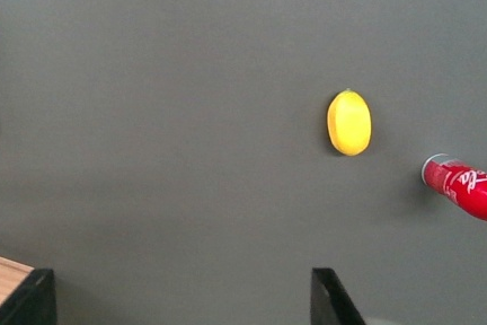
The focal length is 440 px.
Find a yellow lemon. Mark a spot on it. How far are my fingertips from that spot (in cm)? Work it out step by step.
Where the fingertips would meet: pixel (178, 276), depth ≈ 15.5 cm
Yellow lemon: pixel (347, 123), depth ≈ 54.0 cm
Ahead = object depth − fingertip depth = 54.0 − 15.5 = 38.5 cm
Right of the fingertips ≈ 18.6 cm
Down from the fingertips ≈ -5.8 cm
Straight-line distance = √(ahead² + right² + down²) = √(38.5² + 18.6² + (-5.8)²) = 43.1 cm
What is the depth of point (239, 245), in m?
0.610
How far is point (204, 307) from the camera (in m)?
0.627
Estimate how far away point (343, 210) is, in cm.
60.2
